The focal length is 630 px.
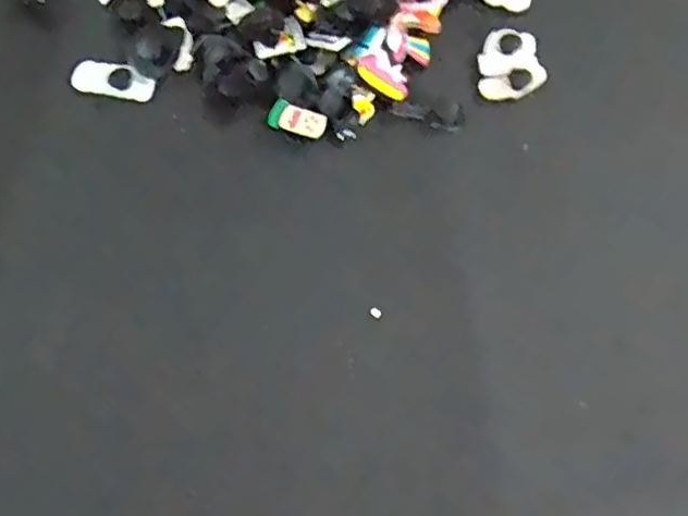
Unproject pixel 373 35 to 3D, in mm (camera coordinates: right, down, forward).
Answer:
(15, -108, 306)

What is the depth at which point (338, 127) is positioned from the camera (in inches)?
11.84

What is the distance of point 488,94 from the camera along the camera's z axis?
30.9cm

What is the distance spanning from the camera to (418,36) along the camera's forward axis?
0.316 meters

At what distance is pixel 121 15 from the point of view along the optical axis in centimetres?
32.6

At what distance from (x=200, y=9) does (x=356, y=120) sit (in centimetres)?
10.4

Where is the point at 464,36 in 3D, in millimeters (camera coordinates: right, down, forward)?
(61, -113, 320)

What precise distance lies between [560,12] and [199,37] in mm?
186

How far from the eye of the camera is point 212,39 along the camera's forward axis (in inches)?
12.44

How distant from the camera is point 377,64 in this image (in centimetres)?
30.5

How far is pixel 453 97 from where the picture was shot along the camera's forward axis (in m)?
0.309

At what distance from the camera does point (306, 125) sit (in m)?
0.299

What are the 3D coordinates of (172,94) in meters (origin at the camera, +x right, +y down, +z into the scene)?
(-0.087, -0.083, 0.316)

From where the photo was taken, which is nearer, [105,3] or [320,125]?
[320,125]

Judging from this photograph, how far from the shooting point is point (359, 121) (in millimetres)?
303

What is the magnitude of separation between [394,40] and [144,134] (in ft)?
0.436

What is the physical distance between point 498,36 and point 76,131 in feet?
0.716

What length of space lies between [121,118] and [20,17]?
3.60 inches

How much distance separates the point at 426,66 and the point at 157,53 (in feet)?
0.442
